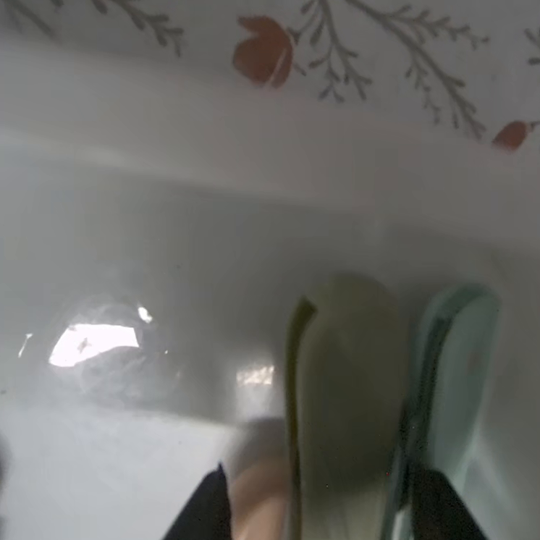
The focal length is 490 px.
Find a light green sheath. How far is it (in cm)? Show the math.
Location: (334, 500)
Opposite edges: (292, 468), (388, 475)
Apparent size = √((388 - 292)² + (475 - 468)²) = 96 px
Real size ≈ 1.9 cm
Depth = focal length · real size / apparent size = 490 · 1.9 / 96 = 9.7 cm
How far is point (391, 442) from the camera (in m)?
0.094
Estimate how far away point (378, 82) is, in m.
0.092
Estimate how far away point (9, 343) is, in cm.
9.4
